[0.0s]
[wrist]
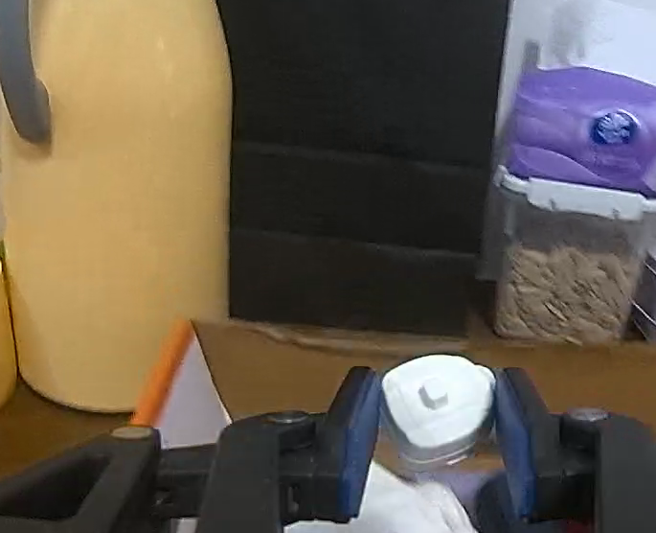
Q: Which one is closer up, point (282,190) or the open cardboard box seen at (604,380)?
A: Going with the open cardboard box seen at (604,380).
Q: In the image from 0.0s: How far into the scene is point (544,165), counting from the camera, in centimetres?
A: I'd estimate 45.9 centimetres.
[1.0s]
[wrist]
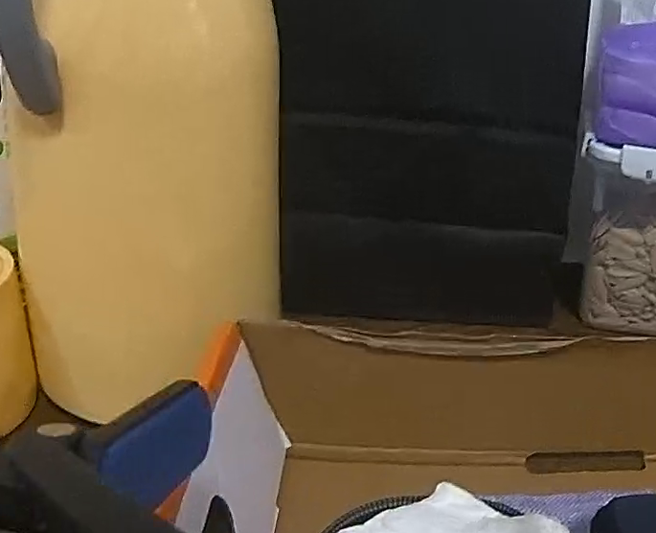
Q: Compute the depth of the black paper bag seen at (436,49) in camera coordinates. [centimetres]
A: 40.0 centimetres from the camera.
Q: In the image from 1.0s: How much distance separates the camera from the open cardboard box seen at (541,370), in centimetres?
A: Roughly 29.8 centimetres from the viewpoint.
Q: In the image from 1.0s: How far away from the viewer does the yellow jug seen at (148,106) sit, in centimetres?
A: It's roughly 28.7 centimetres from the lens.
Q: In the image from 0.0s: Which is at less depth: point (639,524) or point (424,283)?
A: Point (639,524) is nearer the lens.
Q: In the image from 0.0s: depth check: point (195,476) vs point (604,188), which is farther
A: Point (604,188) is farther.
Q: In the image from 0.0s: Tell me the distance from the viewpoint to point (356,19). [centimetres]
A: It's 45.4 centimetres away.
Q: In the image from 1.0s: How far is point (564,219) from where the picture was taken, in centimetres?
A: Depth: 42.3 centimetres.
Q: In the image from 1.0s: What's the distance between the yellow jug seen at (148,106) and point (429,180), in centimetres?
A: Best guess: 19.7 centimetres.
